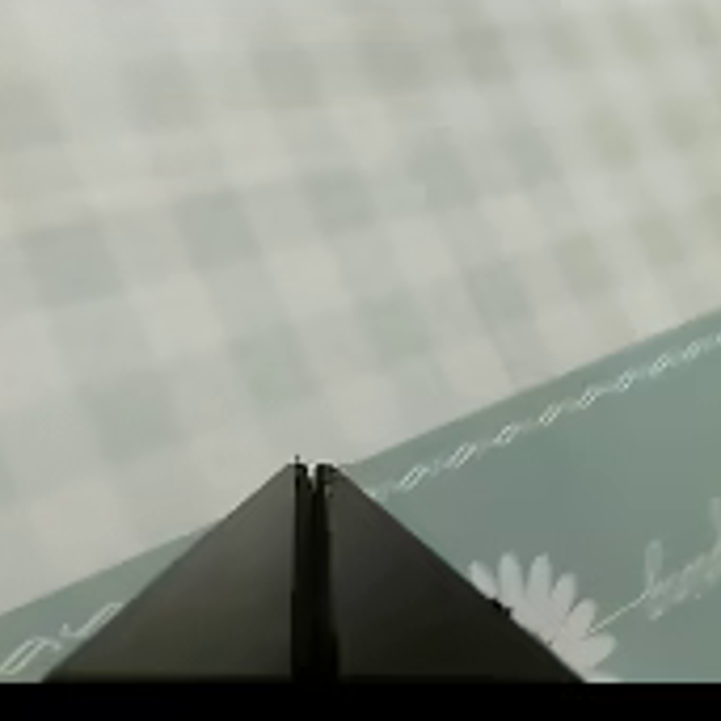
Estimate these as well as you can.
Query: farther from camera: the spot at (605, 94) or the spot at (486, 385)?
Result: spot at (605, 94)
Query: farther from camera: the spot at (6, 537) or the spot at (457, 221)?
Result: spot at (457, 221)
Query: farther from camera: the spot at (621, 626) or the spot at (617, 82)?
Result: spot at (617, 82)
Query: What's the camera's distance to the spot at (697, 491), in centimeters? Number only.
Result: 61.4
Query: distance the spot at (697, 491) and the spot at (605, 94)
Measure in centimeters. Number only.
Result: 26.7
